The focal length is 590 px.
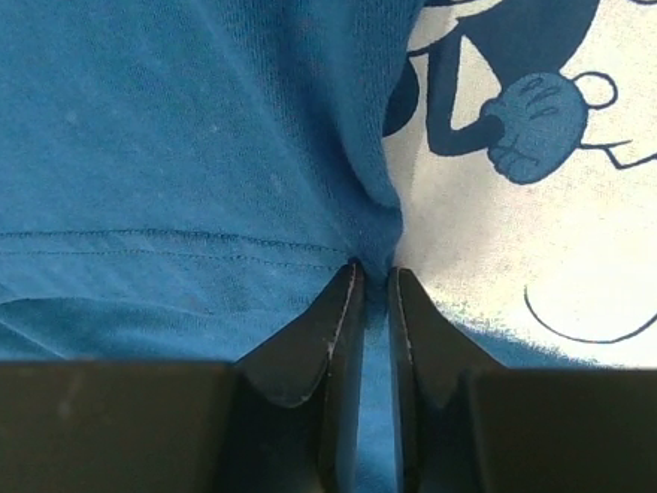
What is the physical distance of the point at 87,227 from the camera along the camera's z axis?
17.1 centimetres

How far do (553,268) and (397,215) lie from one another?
3.9 centimetres

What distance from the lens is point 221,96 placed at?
131 mm

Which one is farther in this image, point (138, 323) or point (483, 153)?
point (138, 323)

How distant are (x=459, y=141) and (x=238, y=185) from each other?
0.180ft

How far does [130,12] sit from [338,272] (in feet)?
0.24

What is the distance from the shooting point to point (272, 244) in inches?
5.97

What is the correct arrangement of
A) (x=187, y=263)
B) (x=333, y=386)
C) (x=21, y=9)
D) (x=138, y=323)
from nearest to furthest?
(x=333, y=386), (x=21, y=9), (x=187, y=263), (x=138, y=323)

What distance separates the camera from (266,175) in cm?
14.0

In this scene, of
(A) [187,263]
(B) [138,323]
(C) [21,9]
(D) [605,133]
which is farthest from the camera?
(B) [138,323]

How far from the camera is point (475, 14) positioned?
106 millimetres

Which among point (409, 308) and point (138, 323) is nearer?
point (409, 308)

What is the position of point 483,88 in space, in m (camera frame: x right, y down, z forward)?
(0.031, -0.032, 0.114)

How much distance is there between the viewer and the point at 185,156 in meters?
0.14

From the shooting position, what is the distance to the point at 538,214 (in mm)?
127

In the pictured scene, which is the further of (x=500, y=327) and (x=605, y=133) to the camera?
(x=500, y=327)

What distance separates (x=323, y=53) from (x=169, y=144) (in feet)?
0.16

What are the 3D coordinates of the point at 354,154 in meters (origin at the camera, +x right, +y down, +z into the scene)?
(0.006, -0.020, 0.126)

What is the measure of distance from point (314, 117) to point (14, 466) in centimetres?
9.9

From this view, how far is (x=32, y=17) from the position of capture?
0.13 metres

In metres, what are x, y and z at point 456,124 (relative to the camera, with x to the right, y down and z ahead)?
(0.027, -0.026, 0.120)

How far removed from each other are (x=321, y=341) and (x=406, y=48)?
0.191 feet

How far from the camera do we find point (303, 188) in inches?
5.40
